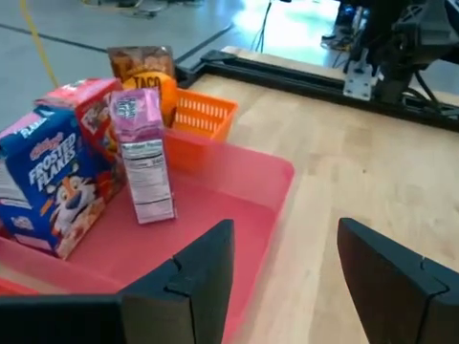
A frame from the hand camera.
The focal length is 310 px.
[request] is the gripper right of the blue-white box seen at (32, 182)
[reply] yep
[request] What's the approach-axis offset to the blue-white box from the fingertips?
[reply] 0.120 m
